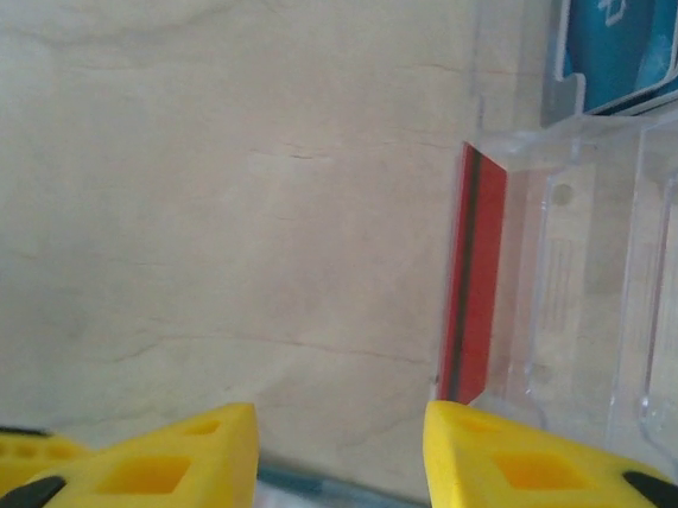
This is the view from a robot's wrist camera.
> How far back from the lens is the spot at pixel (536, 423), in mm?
184 millimetres.
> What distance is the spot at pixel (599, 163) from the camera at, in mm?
178 millimetres.
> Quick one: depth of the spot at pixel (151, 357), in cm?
21.5 centimetres.
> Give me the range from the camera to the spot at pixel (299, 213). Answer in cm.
20.0 centimetres.
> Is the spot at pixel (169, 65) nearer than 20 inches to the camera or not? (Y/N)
Y.
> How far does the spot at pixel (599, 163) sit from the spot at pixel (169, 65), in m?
0.187 metres.
